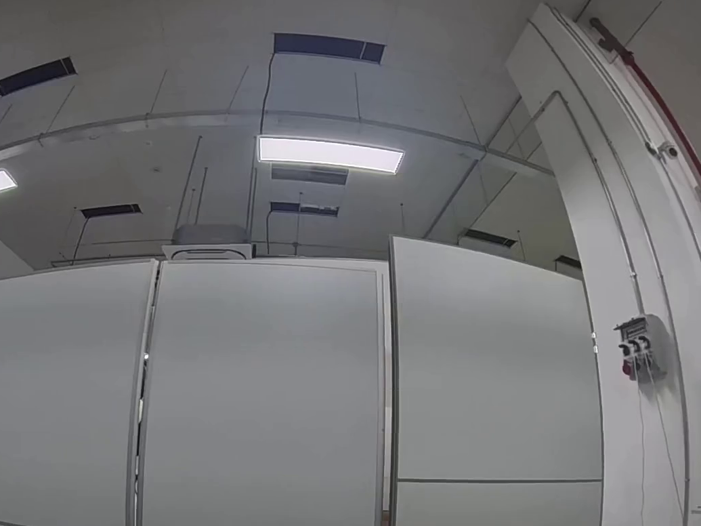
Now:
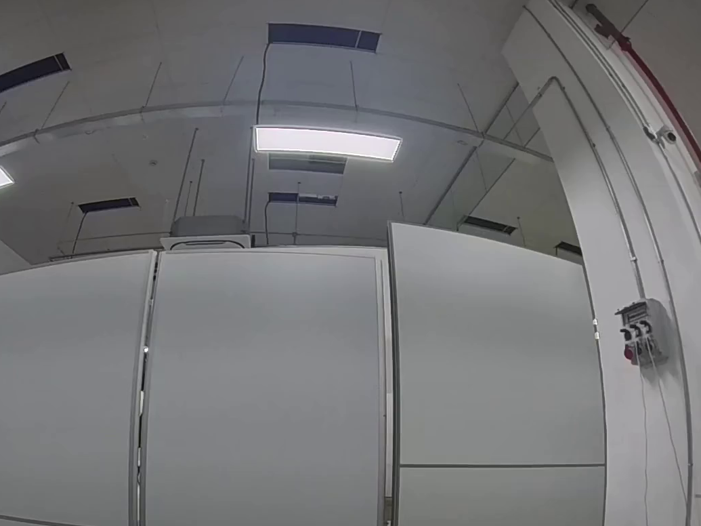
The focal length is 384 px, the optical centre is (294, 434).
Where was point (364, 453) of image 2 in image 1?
[361, 467]
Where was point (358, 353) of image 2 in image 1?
[358, 366]
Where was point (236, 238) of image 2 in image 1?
[238, 247]
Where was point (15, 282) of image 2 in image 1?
[17, 287]
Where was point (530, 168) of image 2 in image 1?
[531, 181]
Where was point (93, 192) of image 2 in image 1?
[96, 198]
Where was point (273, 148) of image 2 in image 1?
[276, 158]
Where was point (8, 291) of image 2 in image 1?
[10, 296]
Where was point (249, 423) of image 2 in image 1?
[248, 434]
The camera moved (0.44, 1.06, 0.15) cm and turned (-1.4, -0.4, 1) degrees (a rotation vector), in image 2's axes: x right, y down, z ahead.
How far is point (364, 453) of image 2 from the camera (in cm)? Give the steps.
Same point in image 1: (361, 467)
Lens distortion: small
With the camera's turn undone = (361, 467) rotated by (1.4, 0.4, -1) degrees = (364, 456)
Parallax in y = 456 - 453 = 3 px, too small to triangulate
Depth: about 151.1 cm
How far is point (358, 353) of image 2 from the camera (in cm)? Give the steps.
Same point in image 1: (358, 366)
Lens distortion: small
With the camera's turn undone = (358, 366) rotated by (1.4, 0.4, -1) degrees = (360, 355)
Parallax in x = 360 - 358 = 2 px, too small to triangulate
Depth: about 153.7 cm
